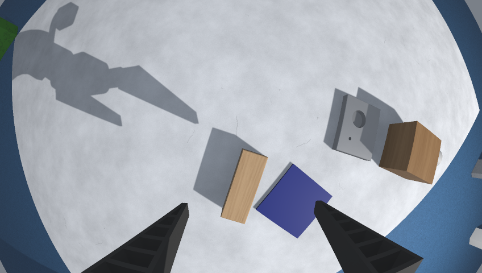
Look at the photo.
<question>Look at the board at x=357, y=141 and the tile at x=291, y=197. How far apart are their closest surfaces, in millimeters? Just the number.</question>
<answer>47</answer>
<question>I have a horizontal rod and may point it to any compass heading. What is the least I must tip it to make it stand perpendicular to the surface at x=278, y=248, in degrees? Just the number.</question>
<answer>90</answer>
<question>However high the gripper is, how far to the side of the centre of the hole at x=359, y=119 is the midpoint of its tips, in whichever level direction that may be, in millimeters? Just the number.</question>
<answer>170</answer>
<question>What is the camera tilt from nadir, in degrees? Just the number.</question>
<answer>2</answer>
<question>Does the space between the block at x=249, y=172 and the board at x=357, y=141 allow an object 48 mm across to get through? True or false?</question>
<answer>true</answer>
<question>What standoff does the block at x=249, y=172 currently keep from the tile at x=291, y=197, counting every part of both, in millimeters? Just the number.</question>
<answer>12</answer>
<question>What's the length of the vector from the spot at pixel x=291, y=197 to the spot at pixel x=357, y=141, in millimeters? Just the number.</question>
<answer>114</answer>
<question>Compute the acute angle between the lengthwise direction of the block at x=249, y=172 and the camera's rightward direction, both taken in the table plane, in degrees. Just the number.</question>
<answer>72</answer>
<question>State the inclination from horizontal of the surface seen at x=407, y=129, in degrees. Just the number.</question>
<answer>90</answer>
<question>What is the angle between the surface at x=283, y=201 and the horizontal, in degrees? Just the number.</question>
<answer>0</answer>
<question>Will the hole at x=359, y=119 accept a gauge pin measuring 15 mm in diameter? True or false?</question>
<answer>true</answer>
